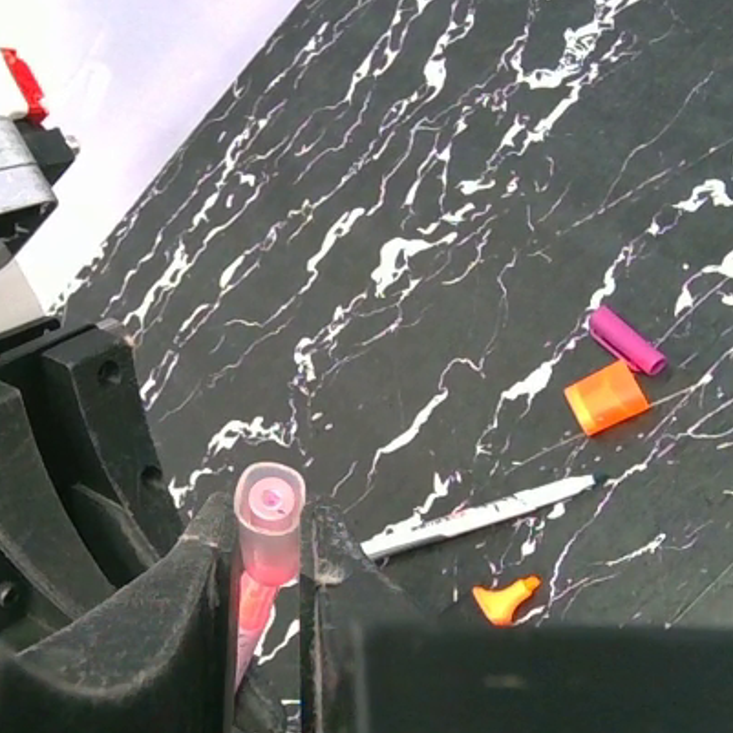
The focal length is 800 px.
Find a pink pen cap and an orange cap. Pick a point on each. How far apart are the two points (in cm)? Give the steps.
Pink pen cap: at (616, 335), depth ≈ 37.4 cm
Orange cap: at (605, 399), depth ≈ 36.4 cm
Difference in the image plane ≈ 3.2 cm
Depth difference = 37.4 − 36.4 = 1.0 cm
Total distance = √(difference in the image plane² + depth difference²) = √(3.2² + 1.0²) = 3.4 cm
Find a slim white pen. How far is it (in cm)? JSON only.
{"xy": [536, 499], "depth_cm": 37.2}
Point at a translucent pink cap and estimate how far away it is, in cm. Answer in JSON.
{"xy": [271, 492], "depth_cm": 13.5}
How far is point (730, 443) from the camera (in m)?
0.341
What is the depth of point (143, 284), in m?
0.602
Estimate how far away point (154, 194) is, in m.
0.638
